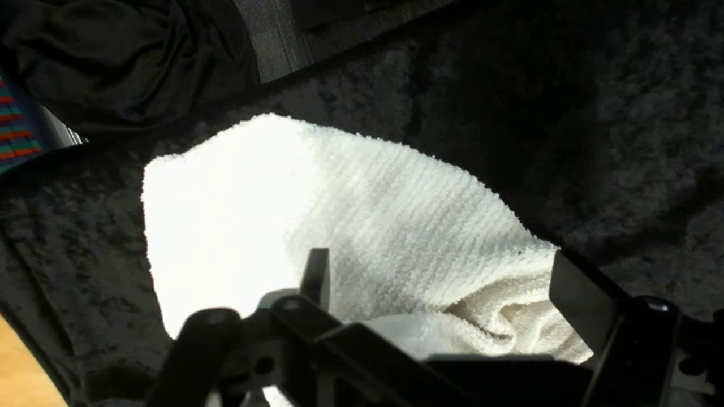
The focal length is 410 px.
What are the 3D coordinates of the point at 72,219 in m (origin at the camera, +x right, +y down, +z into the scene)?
(-0.170, 0.008, 0.242)

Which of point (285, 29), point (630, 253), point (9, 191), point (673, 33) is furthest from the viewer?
point (285, 29)

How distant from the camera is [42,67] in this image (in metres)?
1.092

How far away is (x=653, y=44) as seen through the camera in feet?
0.621

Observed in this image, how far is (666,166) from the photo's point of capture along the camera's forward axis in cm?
20.4

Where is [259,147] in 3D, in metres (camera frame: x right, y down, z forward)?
(-0.050, -0.029, 0.200)

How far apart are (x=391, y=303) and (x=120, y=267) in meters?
0.170

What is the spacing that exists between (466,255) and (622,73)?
0.368 feet

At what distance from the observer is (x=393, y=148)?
0.635ft

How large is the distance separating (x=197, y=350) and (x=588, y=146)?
0.642 feet

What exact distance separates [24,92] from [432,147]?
50.29 inches

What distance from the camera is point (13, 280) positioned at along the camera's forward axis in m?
0.255

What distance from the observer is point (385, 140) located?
21.3 centimetres

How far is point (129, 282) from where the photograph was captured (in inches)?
9.88

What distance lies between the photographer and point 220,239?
21.4cm

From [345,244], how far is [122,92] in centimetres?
118.8

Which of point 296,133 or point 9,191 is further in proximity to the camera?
point 9,191

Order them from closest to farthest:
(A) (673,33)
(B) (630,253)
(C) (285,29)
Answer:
(A) (673,33) → (B) (630,253) → (C) (285,29)

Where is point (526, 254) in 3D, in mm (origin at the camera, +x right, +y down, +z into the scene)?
(75, 22, 190)

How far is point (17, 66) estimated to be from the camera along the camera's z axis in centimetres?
108.3

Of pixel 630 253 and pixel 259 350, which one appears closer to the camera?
pixel 259 350

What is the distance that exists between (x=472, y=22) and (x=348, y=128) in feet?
0.253

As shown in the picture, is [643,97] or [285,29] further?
[285,29]
